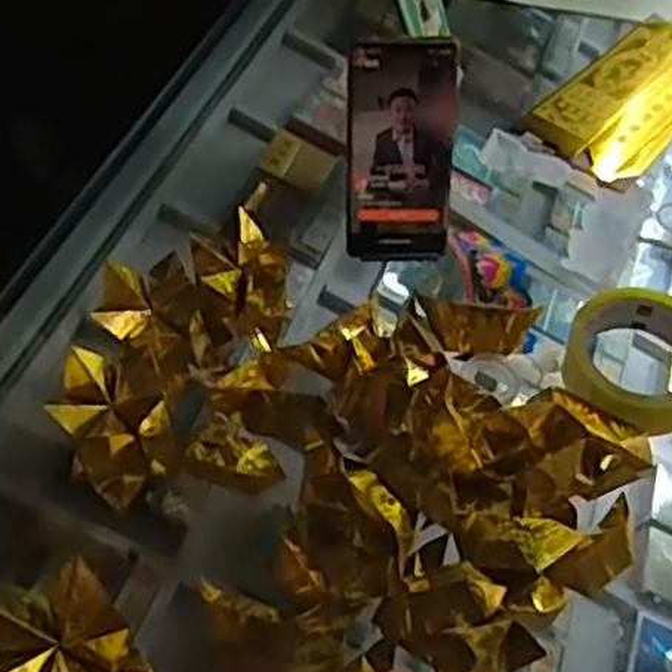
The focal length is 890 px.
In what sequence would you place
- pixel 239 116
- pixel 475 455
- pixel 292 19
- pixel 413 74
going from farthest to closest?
pixel 292 19 > pixel 239 116 > pixel 413 74 > pixel 475 455

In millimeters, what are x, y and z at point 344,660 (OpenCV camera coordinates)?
(4, 169, 466)

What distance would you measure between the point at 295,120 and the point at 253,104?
0.042 metres

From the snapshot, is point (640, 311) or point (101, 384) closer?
point (101, 384)

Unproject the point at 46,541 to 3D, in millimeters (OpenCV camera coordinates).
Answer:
(-183, 130, 572)

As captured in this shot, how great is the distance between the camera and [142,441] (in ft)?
1.728

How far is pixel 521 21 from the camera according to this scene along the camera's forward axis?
3.355 ft

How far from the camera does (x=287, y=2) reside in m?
0.920

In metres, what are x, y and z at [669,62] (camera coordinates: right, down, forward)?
(0.307, -0.251, 0.809)

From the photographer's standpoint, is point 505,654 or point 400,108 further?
point 400,108

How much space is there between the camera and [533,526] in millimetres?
488

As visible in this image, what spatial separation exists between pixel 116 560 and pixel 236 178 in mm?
344

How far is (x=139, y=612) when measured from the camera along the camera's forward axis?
22.26 inches

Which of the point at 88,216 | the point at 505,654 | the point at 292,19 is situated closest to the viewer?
the point at 505,654

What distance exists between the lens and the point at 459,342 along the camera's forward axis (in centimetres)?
61.2

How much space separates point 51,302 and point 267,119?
0.268 meters

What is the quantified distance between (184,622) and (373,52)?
0.392 metres

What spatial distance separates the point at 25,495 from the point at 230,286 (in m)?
0.193

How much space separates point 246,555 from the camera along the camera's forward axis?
594 mm

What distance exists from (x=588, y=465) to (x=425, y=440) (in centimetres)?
9.7

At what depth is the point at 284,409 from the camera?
1.865ft

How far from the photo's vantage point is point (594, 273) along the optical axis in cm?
64.9

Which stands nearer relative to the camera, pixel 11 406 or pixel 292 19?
pixel 11 406
